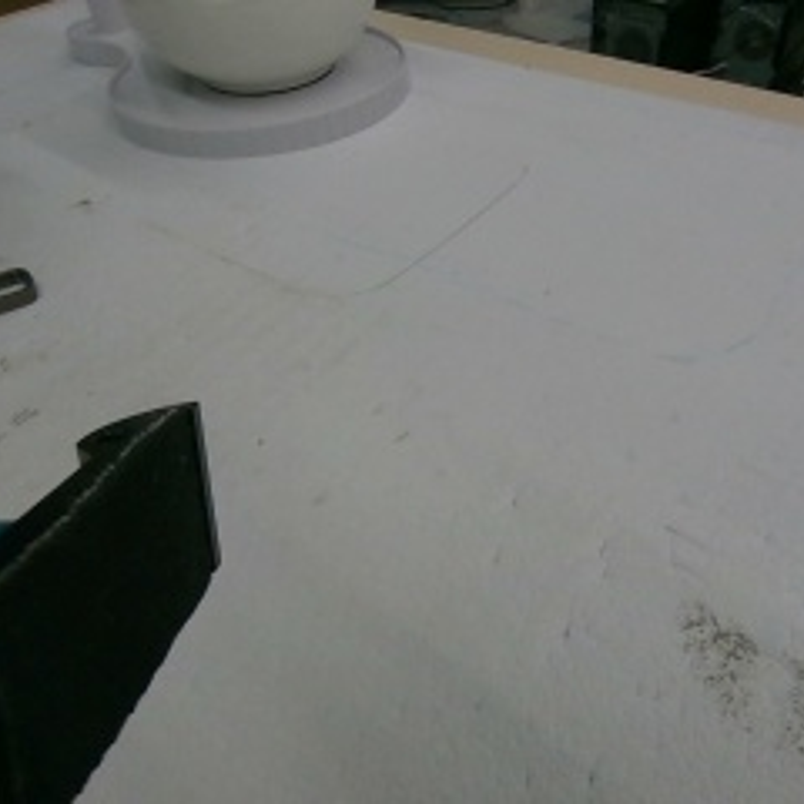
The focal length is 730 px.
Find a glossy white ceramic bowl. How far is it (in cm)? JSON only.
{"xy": [256, 45], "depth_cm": 35.6}
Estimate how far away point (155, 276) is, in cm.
29.8
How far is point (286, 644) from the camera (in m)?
0.180
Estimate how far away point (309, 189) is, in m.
0.345
